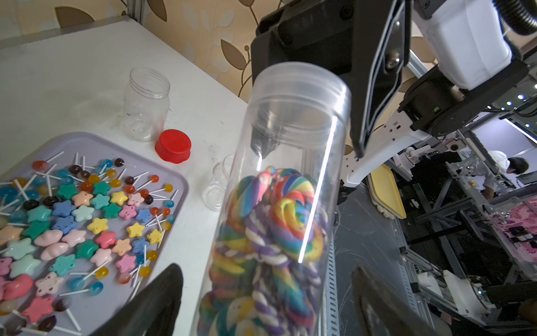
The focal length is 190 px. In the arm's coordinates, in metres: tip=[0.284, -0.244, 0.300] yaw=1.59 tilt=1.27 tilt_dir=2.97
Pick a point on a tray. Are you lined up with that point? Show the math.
Tray: pixel (92, 309)
Where the gripper would land if it went straight down: (170, 325)
Offset right in the picture ≈ -0.100 m
Offset up in the picture ≈ 0.011 m
Picture right, in the arm's axes = (cos(yaw), sin(yaw)) = (cos(1.59), sin(1.59)) = (-0.019, 1.000)
Picture up, in the arm's axes = (-sin(yaw), cos(yaw)) = (-1.000, -0.019)
Move = offset right × picture right + offset up × picture up = -0.100 × (-0.019, 1.000) + 0.011 × (-1.000, -0.019) = (-0.009, -0.100) m
New position = tip + move = (0.284, -0.244) + (-0.009, -0.100) = (0.275, -0.344) m
Distance to move = √((-0.009)² + (-0.100)²) = 0.100 m
Lined up (within 0.02 m)? 0.100 ≥ 0.02, so no
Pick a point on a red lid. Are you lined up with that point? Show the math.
Red lid: pixel (174, 145)
Where the gripper would land if it went straight down: (170, 325)
Offset right in the picture ≈ -0.092 m (as if seen from straight overhead; perspective puts the point's pixel right of the landing spot)
Offset up in the picture ≈ 0.283 m
Picture right, in the arm's axes = (cos(yaw), sin(yaw)) = (cos(1.59), sin(1.59)) = (-0.019, 1.000)
Picture up, in the arm's axes = (-sin(yaw), cos(yaw)) = (-1.000, -0.019)
Move = offset right × picture right + offset up × picture up = -0.092 × (-0.019, 1.000) + 0.283 × (-1.000, -0.019) = (-0.281, -0.097) m
New position = tip + move = (0.284, -0.244) + (-0.281, -0.097) = (0.003, -0.341) m
Distance to move = √((-0.281)² + (-0.097)²) = 0.297 m
Lined up (within 0.02 m)? 0.297 ≥ 0.02, so no
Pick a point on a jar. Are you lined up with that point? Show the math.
Jar: pixel (146, 103)
Where the gripper would land if it went straight down: (170, 325)
Offset right in the picture ≈ -0.152 m
Offset up in the picture ≈ 0.279 m
Picture right, in the arm's axes = (cos(yaw), sin(yaw)) = (cos(1.59), sin(1.59)) = (-0.019, 1.000)
Picture up, in the arm's axes = (-sin(yaw), cos(yaw)) = (-1.000, -0.019)
Move = offset right × picture right + offset up × picture up = -0.152 × (-0.019, 1.000) + 0.279 × (-1.000, -0.019) = (-0.276, -0.157) m
New position = tip + move = (0.284, -0.244) + (-0.276, -0.157) = (0.008, -0.401) m
Distance to move = √((-0.276)² + (-0.157)²) = 0.318 m
Lined up (within 0.02 m)? 0.318 ≥ 0.02, so no
